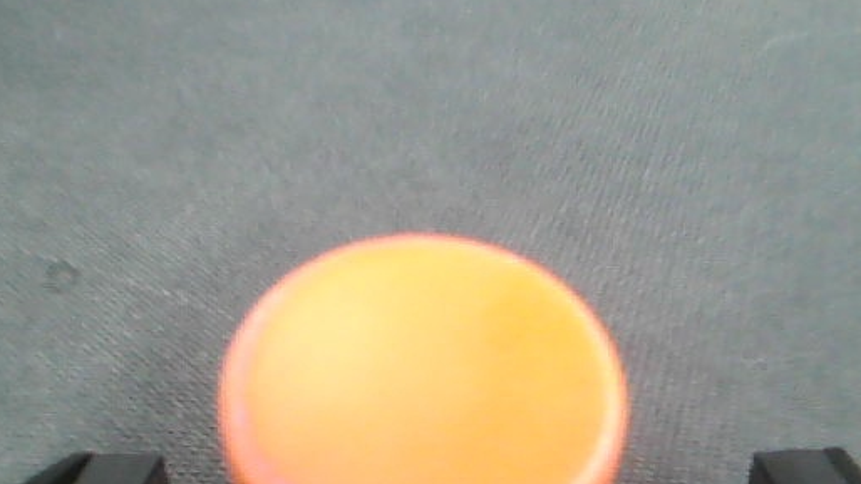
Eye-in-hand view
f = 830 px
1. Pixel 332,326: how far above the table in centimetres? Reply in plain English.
Measured up from the table, pixel 332,326 is at 7.7 cm.
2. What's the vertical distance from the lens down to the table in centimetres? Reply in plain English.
The lens's height over the table is 14.3 cm.
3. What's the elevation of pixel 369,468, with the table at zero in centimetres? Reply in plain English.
Pixel 369,468 is 7.9 cm above the table.
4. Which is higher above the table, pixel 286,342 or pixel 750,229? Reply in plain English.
Of pixel 286,342 and pixel 750,229, pixel 286,342 is higher.
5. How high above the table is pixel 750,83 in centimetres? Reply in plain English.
Measured up from the table, pixel 750,83 is at 0.0 cm.
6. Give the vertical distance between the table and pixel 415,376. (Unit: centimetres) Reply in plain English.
Measured up from the table, pixel 415,376 is at 7.8 cm.
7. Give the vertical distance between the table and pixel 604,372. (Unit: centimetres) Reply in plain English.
Measured up from the table, pixel 604,372 is at 7.8 cm.
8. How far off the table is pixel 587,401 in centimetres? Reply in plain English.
Pixel 587,401 is 7.8 cm above the table.
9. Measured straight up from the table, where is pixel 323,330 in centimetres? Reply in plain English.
Pixel 323,330 is 7.7 cm above the table.
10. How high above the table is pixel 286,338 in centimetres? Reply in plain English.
Relative to the table, the height of pixel 286,338 is 7.7 cm.
